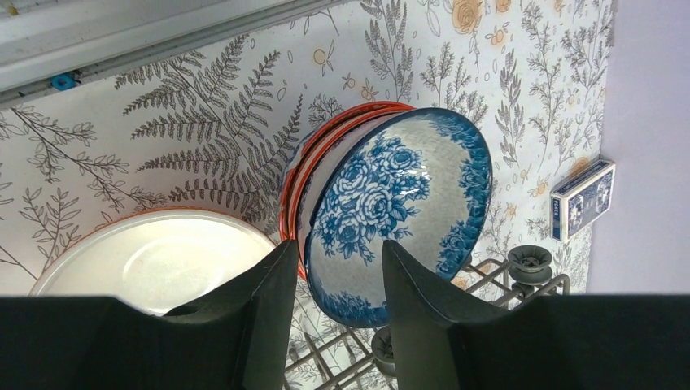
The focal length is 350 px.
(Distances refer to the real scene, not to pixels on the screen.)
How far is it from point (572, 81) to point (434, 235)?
249 mm

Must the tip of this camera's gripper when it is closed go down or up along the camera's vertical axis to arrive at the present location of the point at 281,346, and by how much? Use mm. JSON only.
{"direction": "down", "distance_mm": 24}

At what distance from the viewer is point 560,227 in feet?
1.296

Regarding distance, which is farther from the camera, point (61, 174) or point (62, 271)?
point (61, 174)

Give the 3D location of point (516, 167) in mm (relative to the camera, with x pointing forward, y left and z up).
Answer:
(343, -167, 31)

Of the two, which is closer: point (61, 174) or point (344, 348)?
point (61, 174)

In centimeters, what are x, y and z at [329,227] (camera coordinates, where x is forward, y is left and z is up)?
(20.2, 1.0, -1.6)

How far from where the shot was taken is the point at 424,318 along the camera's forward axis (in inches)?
2.67

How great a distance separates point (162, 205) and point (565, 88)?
1.206ft

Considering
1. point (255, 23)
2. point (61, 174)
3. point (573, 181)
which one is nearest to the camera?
point (61, 174)

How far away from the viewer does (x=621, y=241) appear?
43.9cm

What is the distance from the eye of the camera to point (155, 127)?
0.613 ft

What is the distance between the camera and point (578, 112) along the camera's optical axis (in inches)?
14.32

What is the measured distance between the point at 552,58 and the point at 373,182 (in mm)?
235

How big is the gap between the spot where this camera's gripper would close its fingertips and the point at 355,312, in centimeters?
5.8

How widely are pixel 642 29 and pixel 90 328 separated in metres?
0.454

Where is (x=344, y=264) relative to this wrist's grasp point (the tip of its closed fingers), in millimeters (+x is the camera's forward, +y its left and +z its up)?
(58, -1, -20)

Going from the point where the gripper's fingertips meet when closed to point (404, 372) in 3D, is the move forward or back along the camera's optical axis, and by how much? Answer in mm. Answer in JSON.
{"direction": "back", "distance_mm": 61}

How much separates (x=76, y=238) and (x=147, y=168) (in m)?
0.052

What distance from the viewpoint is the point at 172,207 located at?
152mm

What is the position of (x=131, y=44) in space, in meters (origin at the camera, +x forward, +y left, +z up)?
(0.175, 0.109, 0.078)

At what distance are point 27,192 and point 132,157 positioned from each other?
49 mm

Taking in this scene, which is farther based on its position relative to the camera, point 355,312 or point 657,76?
point 657,76

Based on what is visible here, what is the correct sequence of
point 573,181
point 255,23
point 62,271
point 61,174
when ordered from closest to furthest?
point 62,271 → point 61,174 → point 255,23 → point 573,181

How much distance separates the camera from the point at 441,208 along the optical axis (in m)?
0.218

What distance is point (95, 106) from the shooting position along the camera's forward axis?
0.172 metres

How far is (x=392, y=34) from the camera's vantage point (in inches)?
9.23
